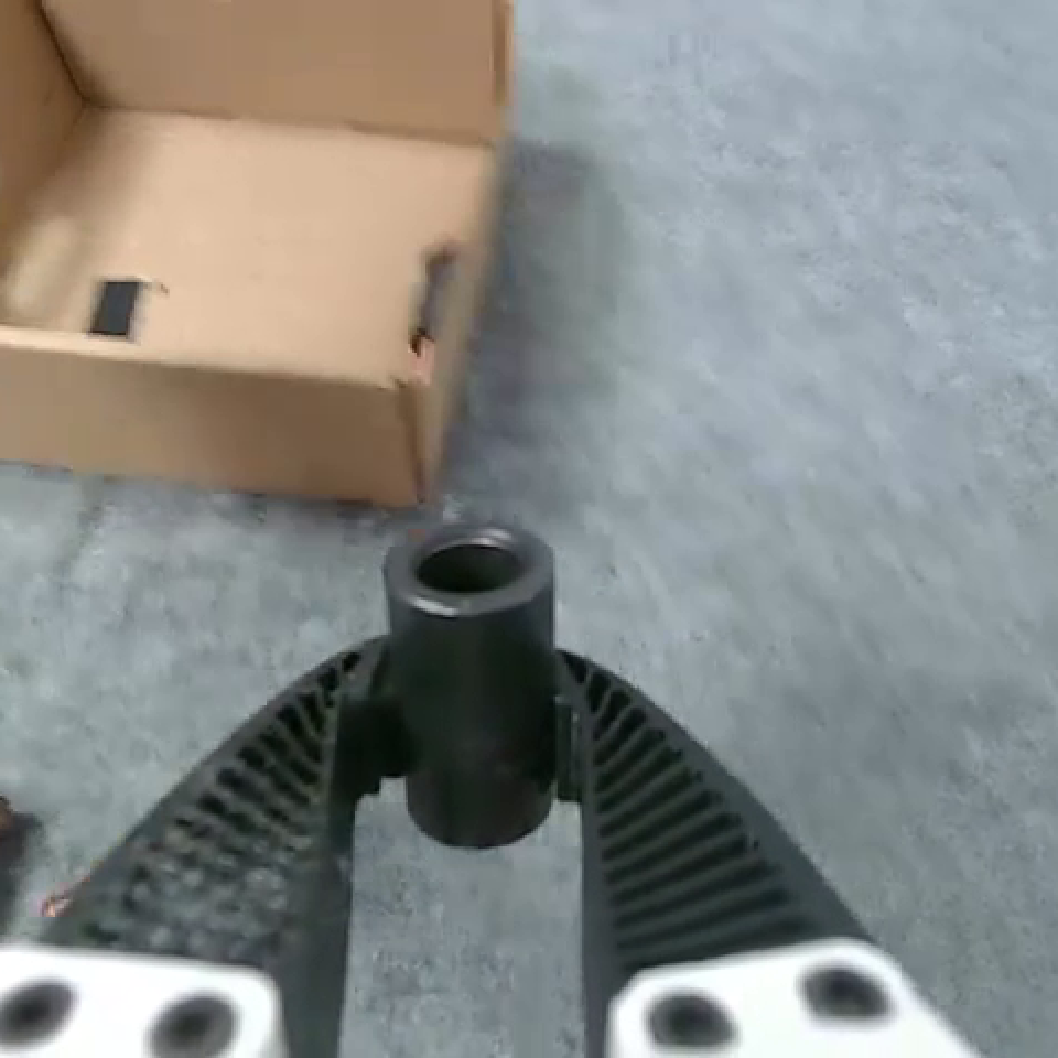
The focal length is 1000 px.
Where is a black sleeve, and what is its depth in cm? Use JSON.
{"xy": [472, 660], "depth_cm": 11.5}
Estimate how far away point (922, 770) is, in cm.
28.8
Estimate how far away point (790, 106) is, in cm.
41.1
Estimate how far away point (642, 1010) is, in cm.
7.6
